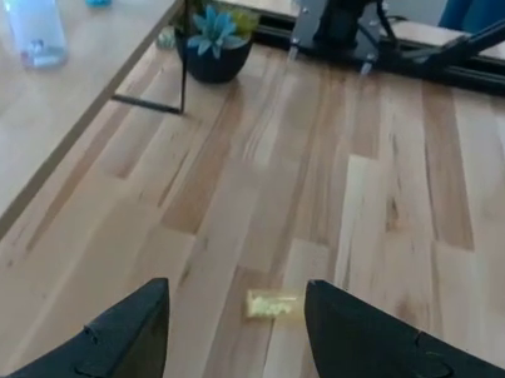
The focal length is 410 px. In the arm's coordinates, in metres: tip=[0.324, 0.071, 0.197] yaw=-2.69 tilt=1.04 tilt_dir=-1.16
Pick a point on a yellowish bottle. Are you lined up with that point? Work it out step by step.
Yellowish bottle: pixel (271, 304)
Where the gripper would land if it went straight down: below the image
Error right in the image ~ 0.056 m
Error up in the image ~ 0.118 m
Image right, in the arm's axes = (cos(yaw), sin(yaw)) = (cos(-2.69), sin(-2.69)) = (-0.900, -0.436)
Image up, in the arm's axes = (-sin(yaw), cos(yaw)) = (0.436, -0.900)
Move = error right * image right + error up * image up = 0.056 * (-0.900, -0.436) + 0.118 * (0.436, -0.900) = (0.001, -0.131) m
Target = tip + move = (0.324, 0.071) + (0.001, -0.131) = (0.325, -0.060) m
Length of the move = sqrt(0.001**2 + (-0.131)**2) = 0.131 m
Lined up (within 0.02 m)? 0.131 >= 0.02, so no
